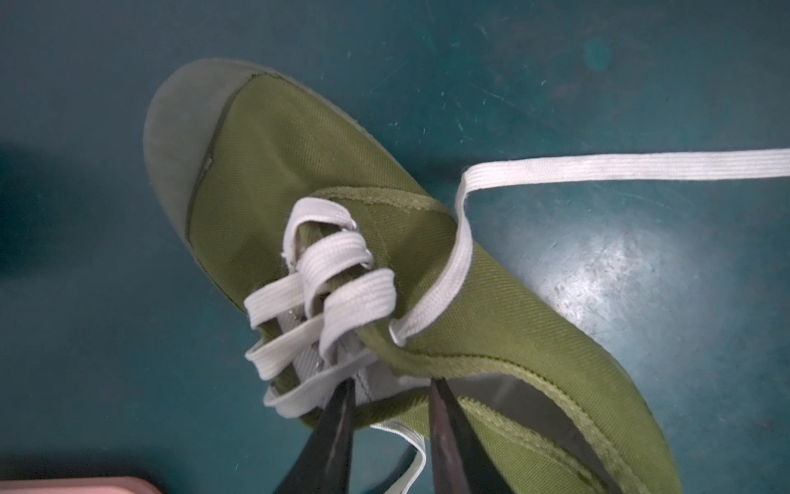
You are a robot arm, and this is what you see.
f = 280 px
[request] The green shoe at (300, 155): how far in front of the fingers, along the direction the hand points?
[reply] 6.8 centimeters.
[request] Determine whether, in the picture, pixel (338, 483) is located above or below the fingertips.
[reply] Below.
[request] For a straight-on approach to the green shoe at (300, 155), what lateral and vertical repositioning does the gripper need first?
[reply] 4.2 centimeters to the left, 6.3 centimeters up.
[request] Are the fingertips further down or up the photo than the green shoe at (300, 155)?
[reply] Down.
